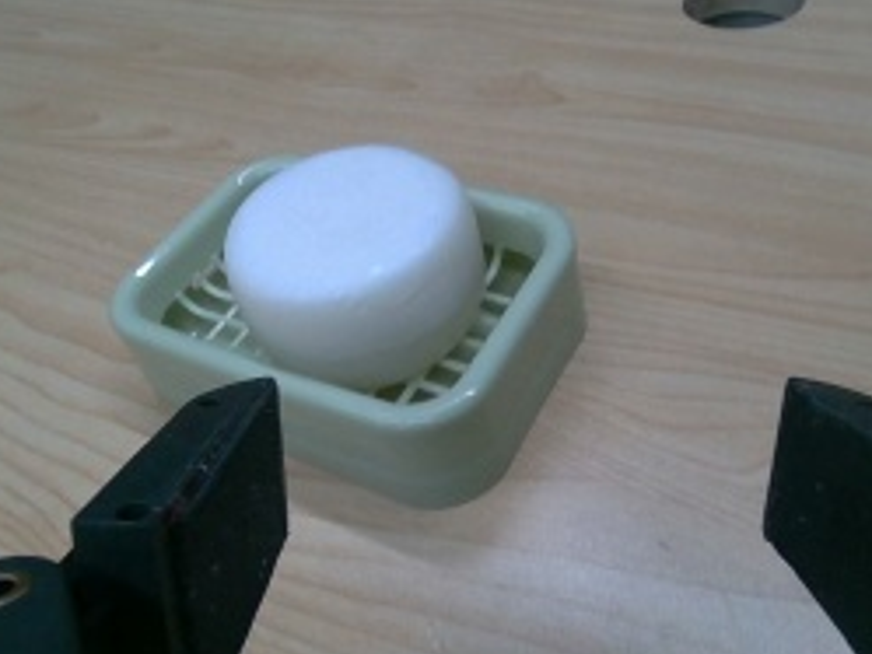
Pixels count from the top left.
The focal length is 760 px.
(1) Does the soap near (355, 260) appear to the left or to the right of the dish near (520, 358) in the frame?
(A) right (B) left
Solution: B
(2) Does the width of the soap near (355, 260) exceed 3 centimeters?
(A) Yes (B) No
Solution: A
